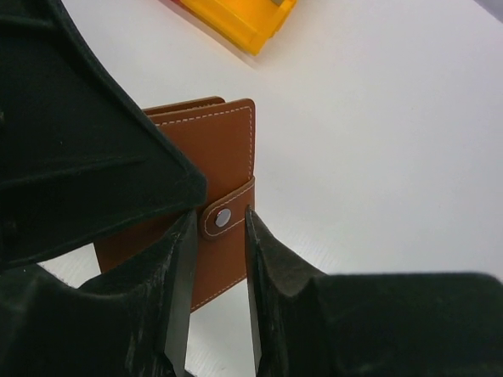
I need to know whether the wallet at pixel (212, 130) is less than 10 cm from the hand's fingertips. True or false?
true
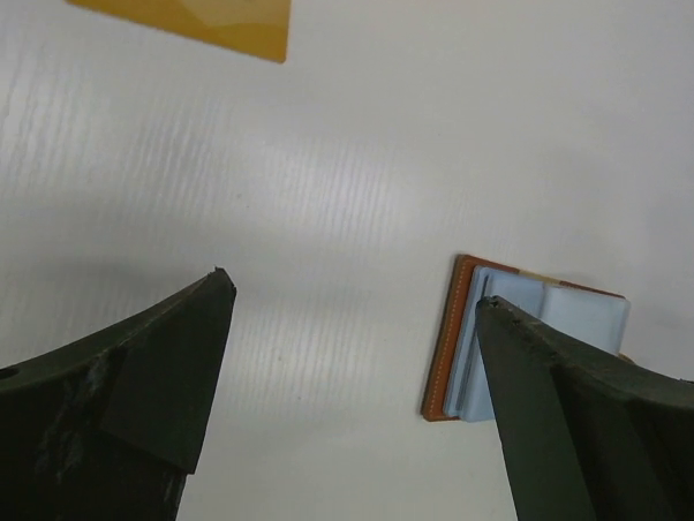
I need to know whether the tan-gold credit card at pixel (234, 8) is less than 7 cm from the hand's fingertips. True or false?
false
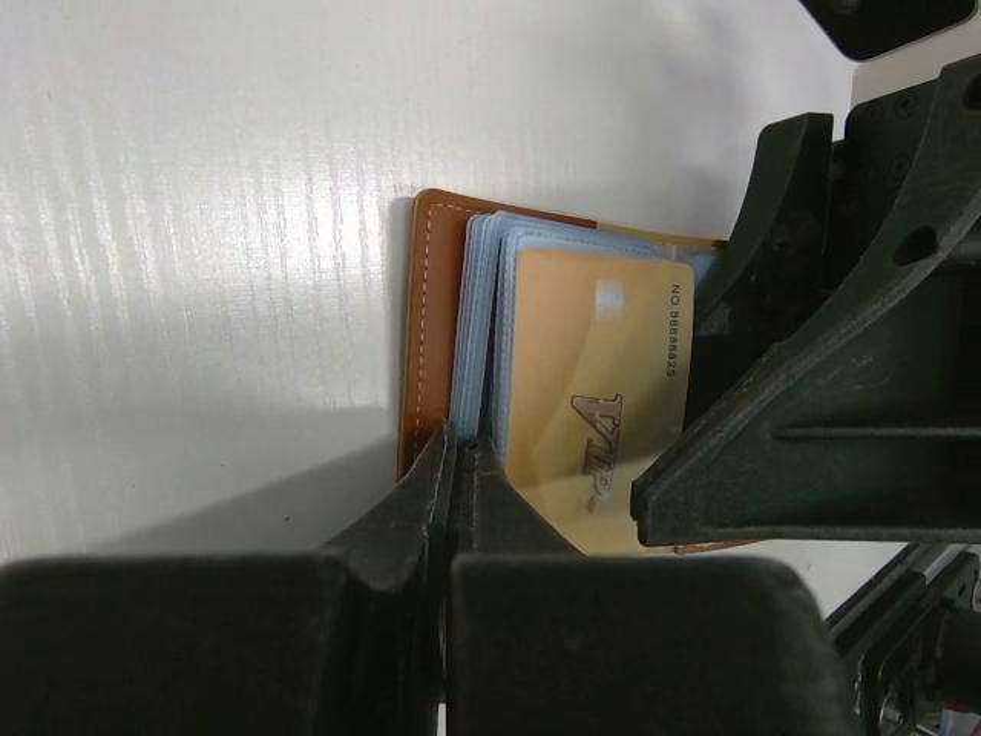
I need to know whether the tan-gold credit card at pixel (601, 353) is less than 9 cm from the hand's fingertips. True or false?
true
